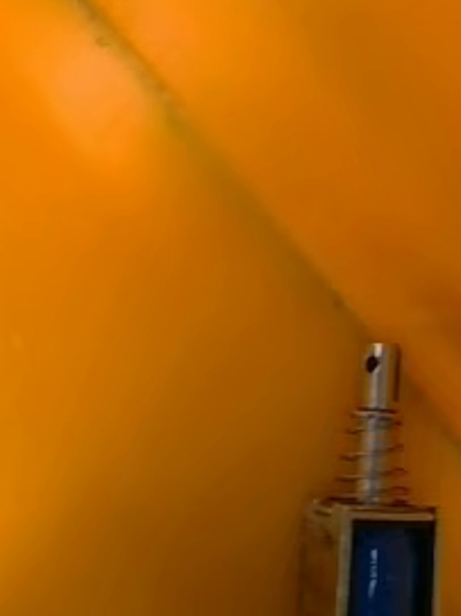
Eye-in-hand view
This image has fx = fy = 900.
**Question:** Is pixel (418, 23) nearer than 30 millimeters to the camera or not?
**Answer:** no

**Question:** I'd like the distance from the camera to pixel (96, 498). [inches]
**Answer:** 4.8

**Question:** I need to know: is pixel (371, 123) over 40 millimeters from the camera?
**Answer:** yes

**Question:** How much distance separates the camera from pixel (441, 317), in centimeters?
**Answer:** 10.8

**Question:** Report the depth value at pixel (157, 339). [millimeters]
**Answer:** 124

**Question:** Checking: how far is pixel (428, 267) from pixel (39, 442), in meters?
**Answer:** 0.056

